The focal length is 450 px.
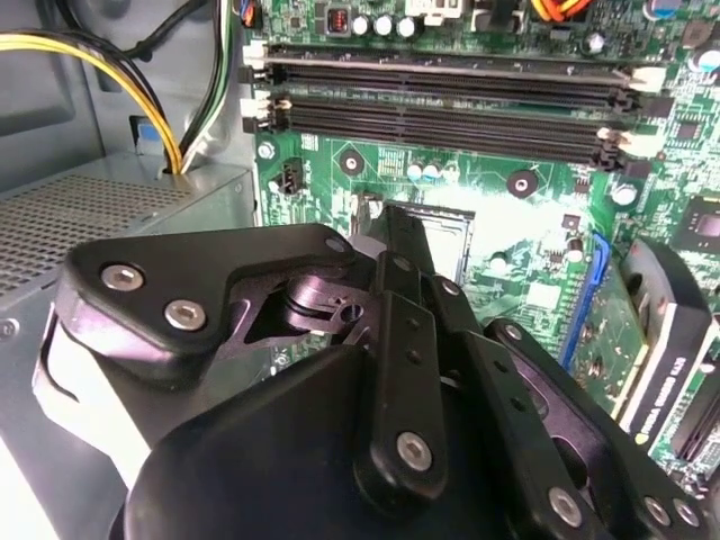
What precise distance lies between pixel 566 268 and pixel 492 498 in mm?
150

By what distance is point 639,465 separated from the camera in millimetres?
88

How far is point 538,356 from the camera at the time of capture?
0.115 meters

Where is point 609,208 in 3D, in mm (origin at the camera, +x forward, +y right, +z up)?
(180, 102, 24)

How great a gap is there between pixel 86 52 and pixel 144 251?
12.3 centimetres

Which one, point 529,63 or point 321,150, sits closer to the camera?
point 529,63

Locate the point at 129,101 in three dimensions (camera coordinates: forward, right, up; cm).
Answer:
(24.1, -12.5, 9.1)

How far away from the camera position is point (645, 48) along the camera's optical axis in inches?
6.00

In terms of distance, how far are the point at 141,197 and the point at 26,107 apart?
82 millimetres

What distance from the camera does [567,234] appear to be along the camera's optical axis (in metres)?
0.191

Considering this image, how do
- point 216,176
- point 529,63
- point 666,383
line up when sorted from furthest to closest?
point 216,176 → point 529,63 → point 666,383

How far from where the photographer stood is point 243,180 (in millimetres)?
231

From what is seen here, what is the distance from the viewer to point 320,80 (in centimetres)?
18.6

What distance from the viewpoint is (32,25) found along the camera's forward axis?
0.213m

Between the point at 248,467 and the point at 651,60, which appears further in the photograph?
the point at 651,60

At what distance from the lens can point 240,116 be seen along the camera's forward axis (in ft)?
0.733

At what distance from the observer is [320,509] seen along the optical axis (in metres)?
0.058

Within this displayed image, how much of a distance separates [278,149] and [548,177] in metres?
0.123

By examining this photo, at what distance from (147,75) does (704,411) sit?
12.48 inches

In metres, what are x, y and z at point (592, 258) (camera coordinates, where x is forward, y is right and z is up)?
(0.184, 0.097, 0.004)

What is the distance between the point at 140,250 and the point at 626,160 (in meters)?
0.156

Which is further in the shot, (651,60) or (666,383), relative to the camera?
(651,60)

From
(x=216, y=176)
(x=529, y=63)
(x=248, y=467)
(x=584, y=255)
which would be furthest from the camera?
(x=216, y=176)
